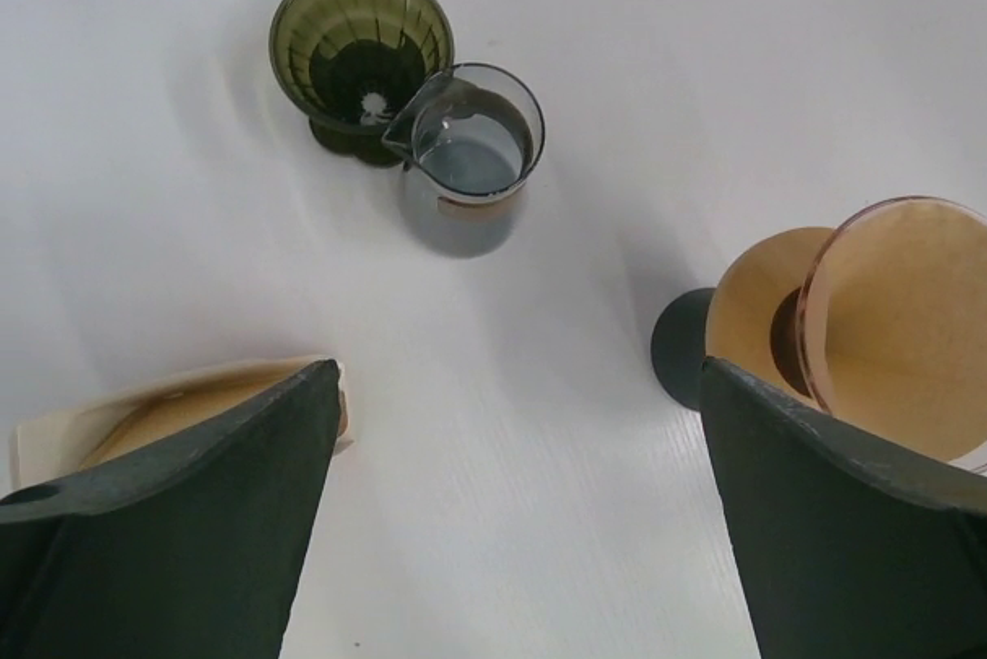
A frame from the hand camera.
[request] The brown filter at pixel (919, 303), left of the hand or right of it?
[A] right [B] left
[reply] [A]
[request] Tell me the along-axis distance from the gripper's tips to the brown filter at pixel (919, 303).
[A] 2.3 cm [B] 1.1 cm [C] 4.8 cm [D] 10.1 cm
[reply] [D]
